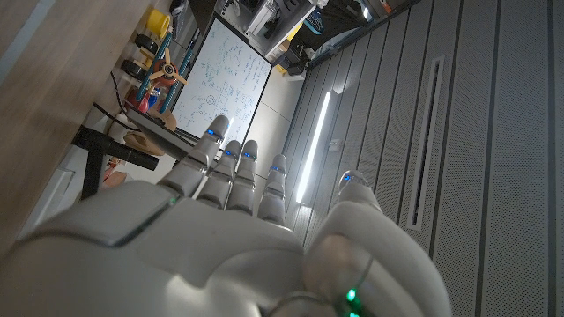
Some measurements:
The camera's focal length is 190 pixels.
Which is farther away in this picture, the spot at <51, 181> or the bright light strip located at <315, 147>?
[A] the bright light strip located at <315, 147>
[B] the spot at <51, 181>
[A] the bright light strip located at <315, 147>
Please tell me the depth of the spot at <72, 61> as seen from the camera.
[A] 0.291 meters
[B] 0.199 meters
[A] 0.291 meters
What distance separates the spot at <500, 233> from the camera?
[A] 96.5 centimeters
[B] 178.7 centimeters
[A] 96.5 centimeters
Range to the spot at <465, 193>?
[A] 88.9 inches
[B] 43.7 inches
[B] 43.7 inches
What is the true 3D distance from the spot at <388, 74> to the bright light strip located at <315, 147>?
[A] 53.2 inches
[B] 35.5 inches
[B] 35.5 inches
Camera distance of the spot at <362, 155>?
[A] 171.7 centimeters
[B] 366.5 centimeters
[A] 171.7 centimeters
